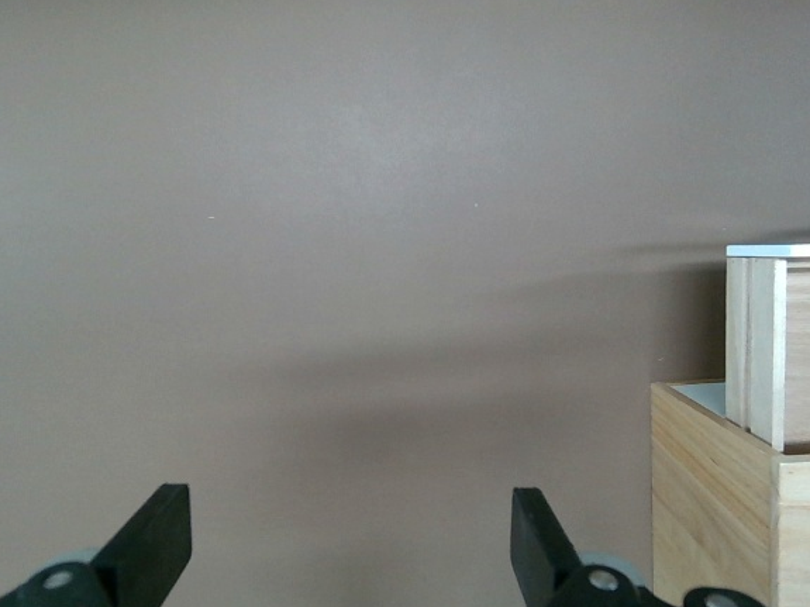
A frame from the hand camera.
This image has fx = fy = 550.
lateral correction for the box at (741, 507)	Right.
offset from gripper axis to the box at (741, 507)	Right by 28.7 centimeters, then down by 12.9 centimeters.
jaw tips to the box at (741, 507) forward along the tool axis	24.9 centimeters.
